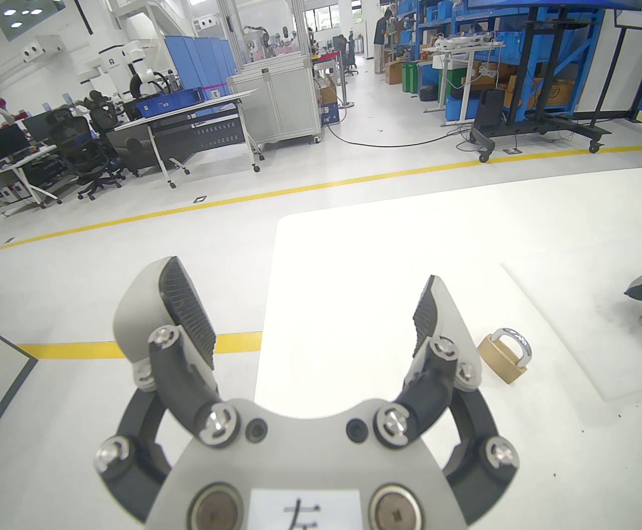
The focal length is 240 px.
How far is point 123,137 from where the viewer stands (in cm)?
299.0

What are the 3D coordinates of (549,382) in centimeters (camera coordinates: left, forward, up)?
(-24.8, 23.2, -12.1)

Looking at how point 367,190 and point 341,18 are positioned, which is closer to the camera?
point 367,190

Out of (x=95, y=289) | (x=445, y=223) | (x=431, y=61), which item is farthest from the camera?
(x=431, y=61)

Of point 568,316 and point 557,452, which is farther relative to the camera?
point 568,316

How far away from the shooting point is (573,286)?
0.965ft

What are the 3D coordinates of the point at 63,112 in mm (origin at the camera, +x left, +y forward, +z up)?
(3244, 2797, 2014)

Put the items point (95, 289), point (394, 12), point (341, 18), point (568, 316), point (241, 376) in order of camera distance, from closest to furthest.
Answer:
1. point (568, 316)
2. point (241, 376)
3. point (95, 289)
4. point (394, 12)
5. point (341, 18)

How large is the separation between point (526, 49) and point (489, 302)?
2.291 metres

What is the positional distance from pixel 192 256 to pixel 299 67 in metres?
2.247

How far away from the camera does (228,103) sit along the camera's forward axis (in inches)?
94.29

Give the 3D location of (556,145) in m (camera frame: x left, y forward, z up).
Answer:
(-2.149, 1.932, 1.074)

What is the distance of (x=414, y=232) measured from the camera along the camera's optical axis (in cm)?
42.1

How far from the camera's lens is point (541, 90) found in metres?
1.837

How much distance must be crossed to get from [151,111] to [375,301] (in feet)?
9.882

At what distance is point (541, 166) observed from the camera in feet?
5.696

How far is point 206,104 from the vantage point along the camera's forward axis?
2.184m

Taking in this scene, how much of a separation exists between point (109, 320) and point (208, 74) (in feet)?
20.917

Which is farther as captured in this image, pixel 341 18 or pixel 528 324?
pixel 341 18

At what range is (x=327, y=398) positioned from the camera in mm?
262

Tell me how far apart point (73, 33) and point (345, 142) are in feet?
23.893

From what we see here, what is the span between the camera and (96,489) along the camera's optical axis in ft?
2.665

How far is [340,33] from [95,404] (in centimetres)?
760.2
